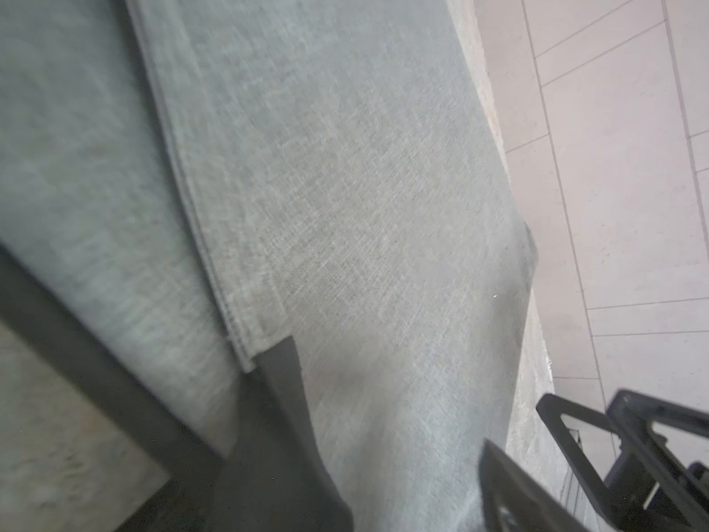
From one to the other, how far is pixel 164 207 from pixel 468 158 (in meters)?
0.204

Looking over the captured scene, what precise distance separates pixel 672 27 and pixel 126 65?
1.743 ft

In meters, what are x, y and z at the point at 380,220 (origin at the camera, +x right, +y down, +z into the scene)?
(0.011, -0.018, 0.130)

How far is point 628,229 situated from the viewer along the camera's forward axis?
393mm

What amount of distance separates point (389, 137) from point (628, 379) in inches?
19.96

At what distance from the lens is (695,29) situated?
13.09 inches

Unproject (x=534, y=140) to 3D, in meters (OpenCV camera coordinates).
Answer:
(0.260, -0.169, 0.440)

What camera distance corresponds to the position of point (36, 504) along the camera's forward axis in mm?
65

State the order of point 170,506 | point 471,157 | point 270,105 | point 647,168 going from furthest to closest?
point 647,168 → point 471,157 → point 270,105 → point 170,506

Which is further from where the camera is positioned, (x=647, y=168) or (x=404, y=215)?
(x=647, y=168)

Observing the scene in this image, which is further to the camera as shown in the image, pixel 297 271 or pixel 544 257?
pixel 544 257

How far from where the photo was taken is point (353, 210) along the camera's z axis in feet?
0.389

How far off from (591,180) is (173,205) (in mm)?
503

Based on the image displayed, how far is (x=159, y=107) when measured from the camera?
0.072m

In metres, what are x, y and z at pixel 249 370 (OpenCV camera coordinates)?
(-0.030, 0.027, 0.084)

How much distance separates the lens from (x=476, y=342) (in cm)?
19.2

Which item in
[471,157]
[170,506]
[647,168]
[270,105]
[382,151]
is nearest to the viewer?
[170,506]

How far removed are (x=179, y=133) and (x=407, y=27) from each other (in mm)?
158

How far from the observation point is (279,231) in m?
0.093

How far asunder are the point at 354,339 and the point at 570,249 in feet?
1.477

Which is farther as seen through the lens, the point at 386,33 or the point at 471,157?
the point at 471,157

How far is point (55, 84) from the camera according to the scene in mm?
62

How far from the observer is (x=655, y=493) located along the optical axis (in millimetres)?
191
